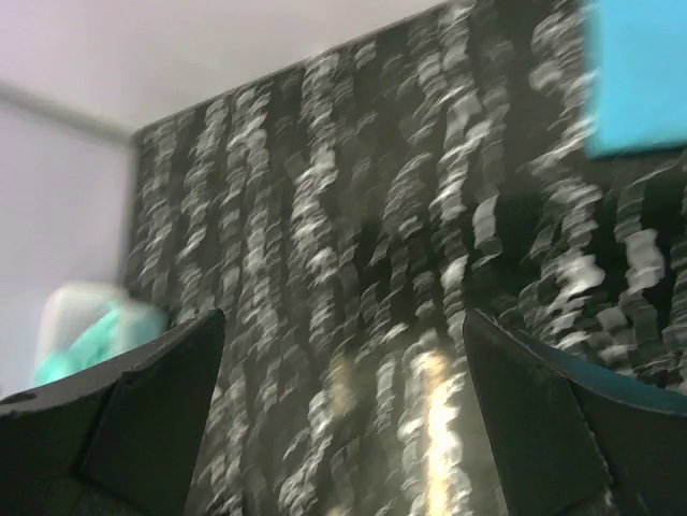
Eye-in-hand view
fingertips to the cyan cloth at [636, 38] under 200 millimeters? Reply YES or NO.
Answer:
NO
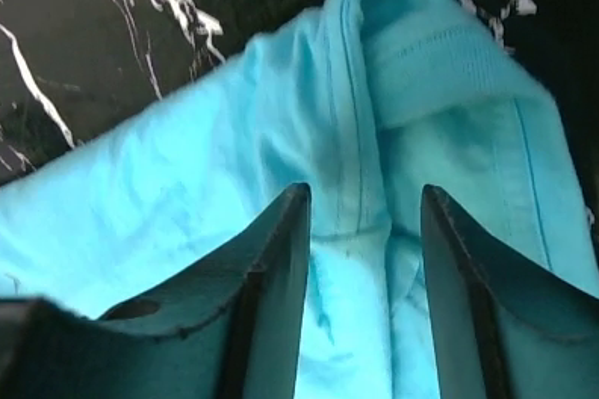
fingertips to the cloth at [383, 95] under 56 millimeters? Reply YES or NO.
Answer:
YES
